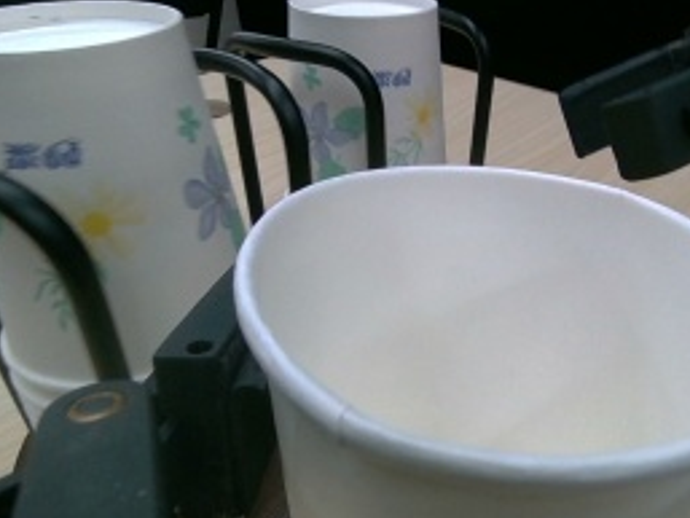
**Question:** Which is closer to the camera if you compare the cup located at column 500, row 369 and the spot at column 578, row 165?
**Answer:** The cup located at column 500, row 369

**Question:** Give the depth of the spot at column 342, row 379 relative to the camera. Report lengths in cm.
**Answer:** 9.4 centimeters

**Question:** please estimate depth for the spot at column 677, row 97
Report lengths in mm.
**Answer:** 140 millimeters

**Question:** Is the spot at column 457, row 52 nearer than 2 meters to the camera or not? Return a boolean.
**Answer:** True

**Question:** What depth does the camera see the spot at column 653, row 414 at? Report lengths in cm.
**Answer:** 7.9 centimeters

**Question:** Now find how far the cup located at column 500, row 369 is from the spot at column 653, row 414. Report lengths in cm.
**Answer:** 2.8 centimeters

